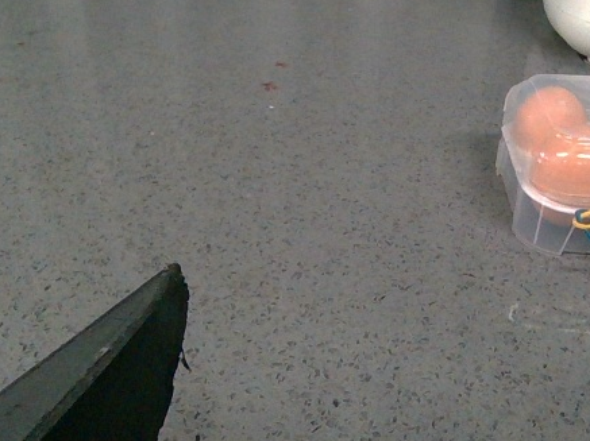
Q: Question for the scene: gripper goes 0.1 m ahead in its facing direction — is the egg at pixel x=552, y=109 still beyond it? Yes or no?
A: Yes.
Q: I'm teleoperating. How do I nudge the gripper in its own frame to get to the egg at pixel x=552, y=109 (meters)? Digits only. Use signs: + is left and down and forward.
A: (-0.095, 0.045, 0.186)
